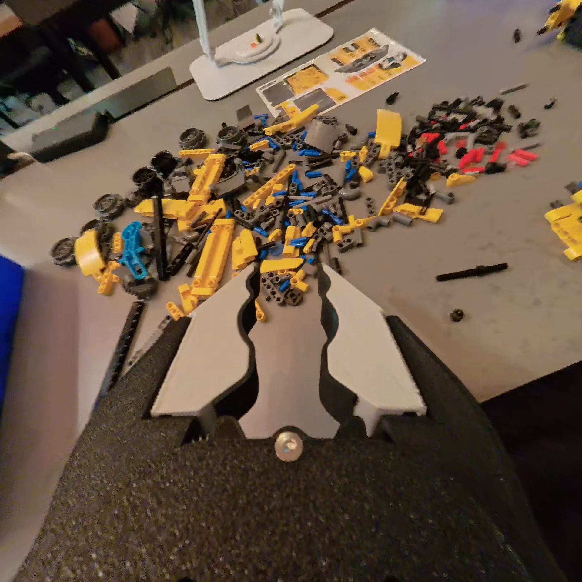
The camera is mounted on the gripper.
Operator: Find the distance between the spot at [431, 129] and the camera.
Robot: 24.9 cm.
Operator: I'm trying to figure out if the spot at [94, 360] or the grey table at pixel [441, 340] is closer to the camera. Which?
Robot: The grey table at pixel [441, 340].
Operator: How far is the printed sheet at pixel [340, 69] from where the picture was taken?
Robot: 33.9 cm.
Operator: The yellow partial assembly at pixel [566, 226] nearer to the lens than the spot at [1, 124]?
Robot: Yes.
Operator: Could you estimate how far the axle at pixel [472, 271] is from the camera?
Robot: 18.2 cm.
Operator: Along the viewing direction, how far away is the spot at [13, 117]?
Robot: 242.7 cm.
